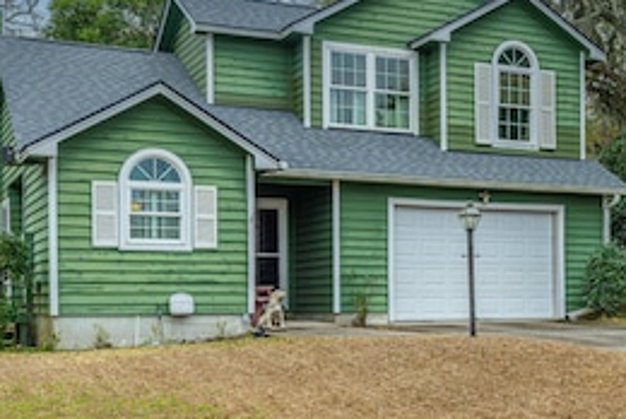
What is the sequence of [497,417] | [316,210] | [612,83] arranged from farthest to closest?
[612,83] → [316,210] → [497,417]

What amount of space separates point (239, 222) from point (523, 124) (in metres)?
6.60

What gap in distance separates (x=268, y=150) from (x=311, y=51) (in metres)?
2.62

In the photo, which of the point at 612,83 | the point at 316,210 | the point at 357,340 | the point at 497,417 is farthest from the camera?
the point at 612,83

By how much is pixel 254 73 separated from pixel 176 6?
1.87m

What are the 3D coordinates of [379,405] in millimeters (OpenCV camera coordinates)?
(544, 1619, 7886)

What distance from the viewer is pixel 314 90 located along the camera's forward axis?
17.1 m

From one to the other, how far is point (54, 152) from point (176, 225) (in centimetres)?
180

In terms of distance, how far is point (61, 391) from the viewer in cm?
898

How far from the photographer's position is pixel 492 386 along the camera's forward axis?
8.37m

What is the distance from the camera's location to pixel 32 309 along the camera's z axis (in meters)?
14.2

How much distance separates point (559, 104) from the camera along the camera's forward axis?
59.7ft

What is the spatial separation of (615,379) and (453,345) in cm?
254

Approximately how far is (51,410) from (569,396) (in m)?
4.25

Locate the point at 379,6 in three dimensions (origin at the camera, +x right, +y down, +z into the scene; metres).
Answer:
(1.22, -3.59, 17.61)

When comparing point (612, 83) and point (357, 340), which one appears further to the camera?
point (612, 83)

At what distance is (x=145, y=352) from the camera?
11751 mm

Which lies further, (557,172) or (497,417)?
(557,172)

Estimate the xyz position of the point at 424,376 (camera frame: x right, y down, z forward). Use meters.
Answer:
(1.05, 1.57, 8.94)

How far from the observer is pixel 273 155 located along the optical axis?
581 inches

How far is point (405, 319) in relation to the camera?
16.2m

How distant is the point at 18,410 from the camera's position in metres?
8.13

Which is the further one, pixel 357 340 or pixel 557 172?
pixel 557 172
